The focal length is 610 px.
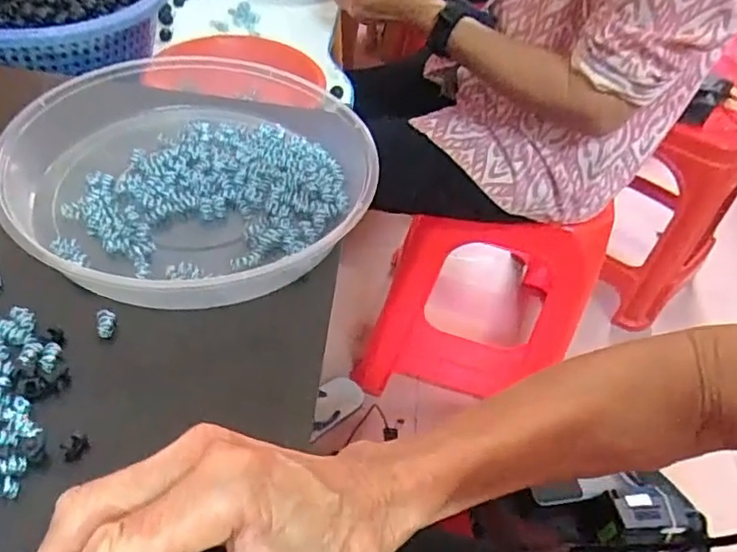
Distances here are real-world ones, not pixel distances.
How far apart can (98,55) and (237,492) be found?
0.539 metres

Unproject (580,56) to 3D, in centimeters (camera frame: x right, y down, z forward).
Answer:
(20.9, -21.9, 64.8)

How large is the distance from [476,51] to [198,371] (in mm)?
565

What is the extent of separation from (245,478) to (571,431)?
0.169 metres

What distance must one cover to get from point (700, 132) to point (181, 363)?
110.5 centimetres

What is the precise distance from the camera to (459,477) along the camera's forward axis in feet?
0.851

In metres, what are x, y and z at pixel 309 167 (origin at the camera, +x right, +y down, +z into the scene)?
(-0.042, -0.076, 0.430)

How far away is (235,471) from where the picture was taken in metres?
0.198

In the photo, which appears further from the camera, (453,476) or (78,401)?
(78,401)

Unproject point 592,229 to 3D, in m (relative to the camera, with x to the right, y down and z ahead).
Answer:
(0.320, -0.066, 0.932)

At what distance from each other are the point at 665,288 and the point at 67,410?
1.367 m

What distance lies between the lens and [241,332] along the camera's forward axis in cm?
36.7

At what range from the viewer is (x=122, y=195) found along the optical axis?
15.29 inches

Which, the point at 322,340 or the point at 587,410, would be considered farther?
the point at 322,340

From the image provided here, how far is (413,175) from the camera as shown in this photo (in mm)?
802

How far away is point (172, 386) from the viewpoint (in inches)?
13.87

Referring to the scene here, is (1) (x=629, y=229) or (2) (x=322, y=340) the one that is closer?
(2) (x=322, y=340)

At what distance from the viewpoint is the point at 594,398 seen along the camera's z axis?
315 mm

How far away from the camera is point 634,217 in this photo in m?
1.616

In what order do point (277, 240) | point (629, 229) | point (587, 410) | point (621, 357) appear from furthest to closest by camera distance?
point (629, 229)
point (277, 240)
point (621, 357)
point (587, 410)

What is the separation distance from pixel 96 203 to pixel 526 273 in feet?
4.092

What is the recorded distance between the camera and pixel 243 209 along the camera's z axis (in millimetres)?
399

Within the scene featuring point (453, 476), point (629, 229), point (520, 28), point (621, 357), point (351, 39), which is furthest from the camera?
point (629, 229)
